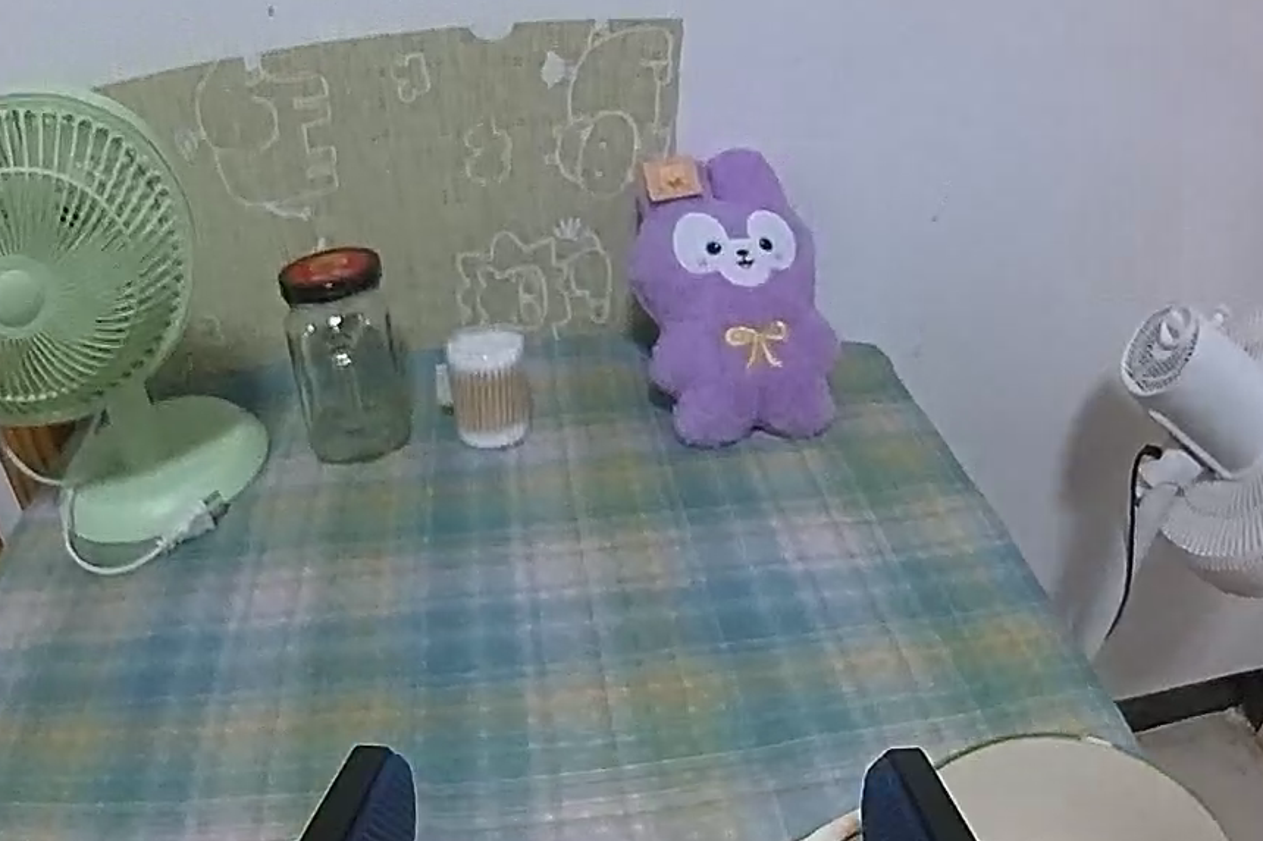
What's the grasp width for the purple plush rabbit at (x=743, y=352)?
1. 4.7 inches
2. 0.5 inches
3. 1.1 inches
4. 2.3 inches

1.

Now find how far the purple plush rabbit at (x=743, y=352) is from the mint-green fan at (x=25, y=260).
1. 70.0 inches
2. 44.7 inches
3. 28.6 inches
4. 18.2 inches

4.

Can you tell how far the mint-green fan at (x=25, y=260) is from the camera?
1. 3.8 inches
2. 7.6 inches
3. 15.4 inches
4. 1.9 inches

3.

